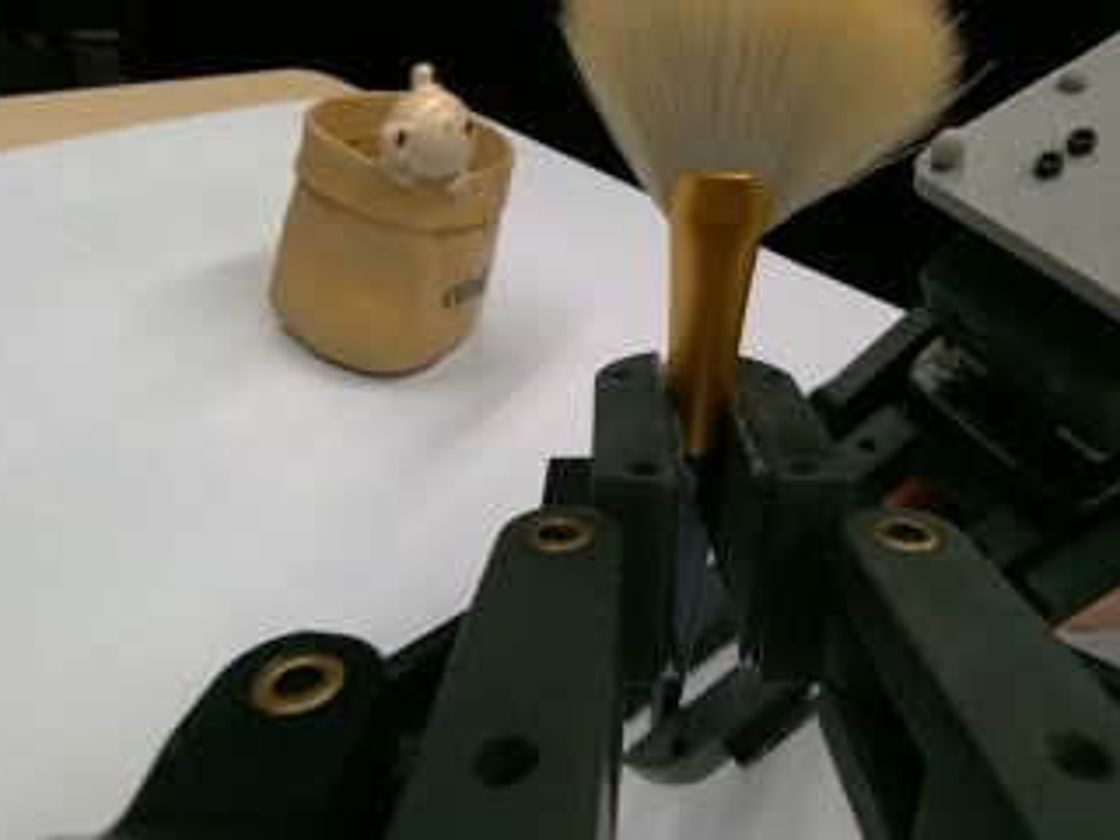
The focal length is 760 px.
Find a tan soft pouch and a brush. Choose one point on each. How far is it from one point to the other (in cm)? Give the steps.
Tan soft pouch: pixel (386, 250), depth ~ 24.8 cm
Brush: pixel (764, 96), depth ~ 8.4 cm
Offset in the image plane ~ 9.8 cm
Depth offset = 24.8 - 8.4 = 16.4 cm
Total distance = sqrt(offset in the image plane**2 + depth offset**2) = sqrt(9.8**2 + 16.4**2) = 19.1 cm
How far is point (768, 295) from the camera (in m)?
0.433
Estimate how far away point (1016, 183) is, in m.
0.127
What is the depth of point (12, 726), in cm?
15.6
